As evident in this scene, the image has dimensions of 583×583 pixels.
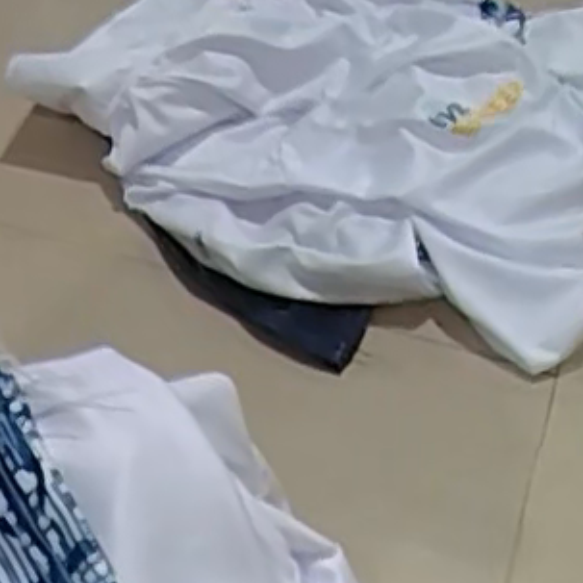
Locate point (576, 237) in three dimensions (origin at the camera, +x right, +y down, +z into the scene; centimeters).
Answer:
(19.1, -3.6, 73.1)

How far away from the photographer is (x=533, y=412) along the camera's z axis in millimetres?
670

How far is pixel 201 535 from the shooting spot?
42.5 centimetres

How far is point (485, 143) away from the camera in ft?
2.450

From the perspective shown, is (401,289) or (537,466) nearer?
(537,466)

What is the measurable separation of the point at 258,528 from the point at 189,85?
42.6 cm

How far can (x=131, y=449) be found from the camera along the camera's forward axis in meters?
0.442

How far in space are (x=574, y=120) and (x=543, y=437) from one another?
0.238 m

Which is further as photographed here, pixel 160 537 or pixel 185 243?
pixel 185 243

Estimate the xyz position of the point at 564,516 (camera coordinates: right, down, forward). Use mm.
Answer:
(154, 127, 615)

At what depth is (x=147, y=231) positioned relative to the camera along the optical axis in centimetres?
77.0

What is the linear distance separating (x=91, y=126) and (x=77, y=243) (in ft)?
0.298

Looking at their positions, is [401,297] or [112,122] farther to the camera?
[112,122]

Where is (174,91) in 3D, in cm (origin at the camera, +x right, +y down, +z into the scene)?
(-8.4, -14.4, 79.1)

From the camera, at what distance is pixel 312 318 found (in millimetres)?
730

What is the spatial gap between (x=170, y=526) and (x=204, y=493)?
2.0cm

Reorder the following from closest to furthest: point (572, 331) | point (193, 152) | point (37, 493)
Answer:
point (37, 493) < point (572, 331) < point (193, 152)

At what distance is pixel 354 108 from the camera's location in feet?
2.595

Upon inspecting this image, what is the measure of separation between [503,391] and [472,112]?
20.3 cm

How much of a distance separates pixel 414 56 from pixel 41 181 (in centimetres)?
28.8

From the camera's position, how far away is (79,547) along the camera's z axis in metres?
0.388

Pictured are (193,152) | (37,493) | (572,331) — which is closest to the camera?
(37,493)

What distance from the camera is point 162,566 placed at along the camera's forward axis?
0.413m
